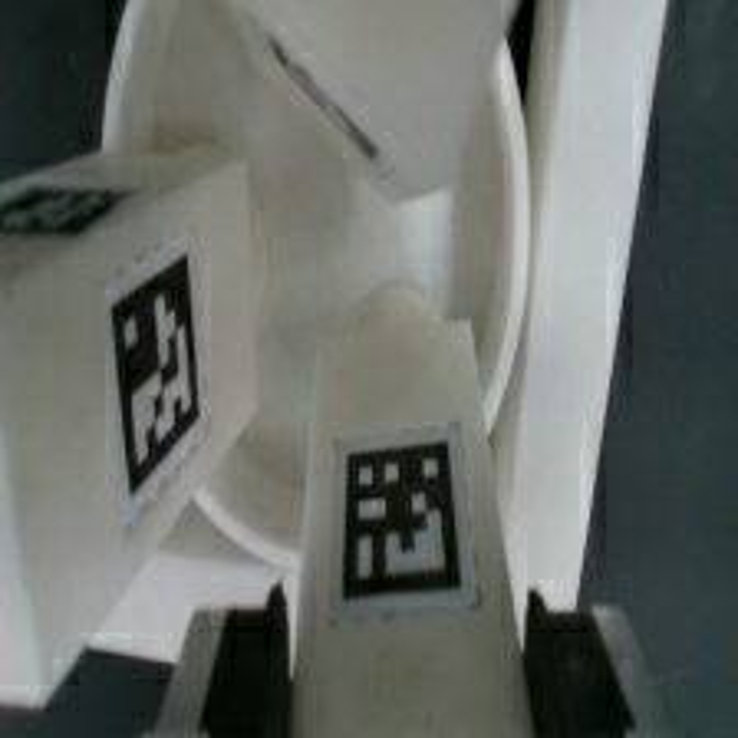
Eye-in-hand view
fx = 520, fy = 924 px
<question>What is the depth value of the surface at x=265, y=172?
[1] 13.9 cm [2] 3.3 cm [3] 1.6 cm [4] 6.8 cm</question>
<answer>[1]</answer>
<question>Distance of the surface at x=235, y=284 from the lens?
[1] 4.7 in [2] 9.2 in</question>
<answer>[1]</answer>
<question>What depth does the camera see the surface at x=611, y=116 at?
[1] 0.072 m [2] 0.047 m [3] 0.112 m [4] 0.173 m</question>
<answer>[3]</answer>
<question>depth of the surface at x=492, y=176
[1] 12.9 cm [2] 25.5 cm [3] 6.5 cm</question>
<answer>[1]</answer>
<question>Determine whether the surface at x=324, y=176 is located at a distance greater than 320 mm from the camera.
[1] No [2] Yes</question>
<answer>[1]</answer>
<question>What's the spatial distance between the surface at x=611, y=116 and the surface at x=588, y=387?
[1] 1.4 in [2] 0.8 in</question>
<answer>[1]</answer>
